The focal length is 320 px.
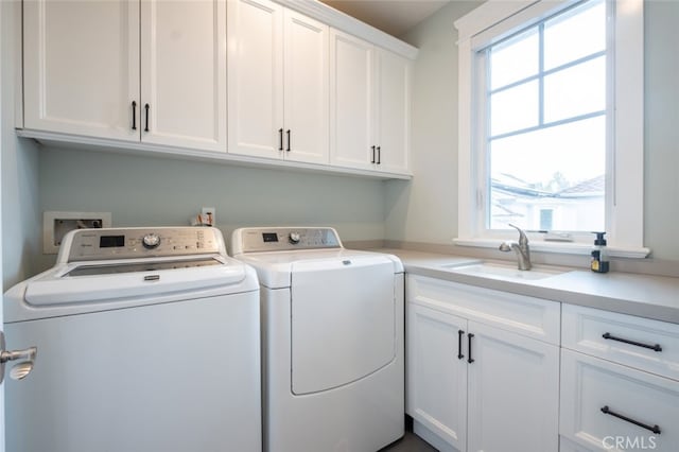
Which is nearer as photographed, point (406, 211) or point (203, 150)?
point (203, 150)

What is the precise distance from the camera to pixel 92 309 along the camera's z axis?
0.92 metres

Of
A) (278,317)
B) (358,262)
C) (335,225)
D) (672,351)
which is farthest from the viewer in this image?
(335,225)

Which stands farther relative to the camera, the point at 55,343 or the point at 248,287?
the point at 248,287

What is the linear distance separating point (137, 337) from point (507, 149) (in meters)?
2.09

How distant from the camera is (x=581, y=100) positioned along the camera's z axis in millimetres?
1606

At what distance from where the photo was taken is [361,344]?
146cm

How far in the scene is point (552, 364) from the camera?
1113mm

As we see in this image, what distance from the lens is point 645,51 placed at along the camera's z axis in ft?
4.41

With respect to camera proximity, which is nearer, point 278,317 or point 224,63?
point 278,317

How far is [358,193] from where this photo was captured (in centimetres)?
250

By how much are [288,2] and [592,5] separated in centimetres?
155

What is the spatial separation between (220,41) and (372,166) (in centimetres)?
113

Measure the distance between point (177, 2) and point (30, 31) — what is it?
57cm

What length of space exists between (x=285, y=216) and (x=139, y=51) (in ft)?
3.78

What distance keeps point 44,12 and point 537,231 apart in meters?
2.45

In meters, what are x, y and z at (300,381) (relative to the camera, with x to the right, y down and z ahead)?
(-0.16, 0.63, 1.30)

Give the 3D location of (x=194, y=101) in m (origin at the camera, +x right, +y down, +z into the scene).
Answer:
(-0.69, -0.59, 1.51)

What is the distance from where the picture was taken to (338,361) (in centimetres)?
139

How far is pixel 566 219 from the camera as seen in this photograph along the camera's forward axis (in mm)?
1672

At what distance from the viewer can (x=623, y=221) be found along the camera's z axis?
1.41 metres

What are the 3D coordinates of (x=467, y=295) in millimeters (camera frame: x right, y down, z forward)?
(566, 308, 1405)

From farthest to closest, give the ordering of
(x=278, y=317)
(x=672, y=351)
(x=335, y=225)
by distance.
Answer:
(x=335, y=225), (x=278, y=317), (x=672, y=351)
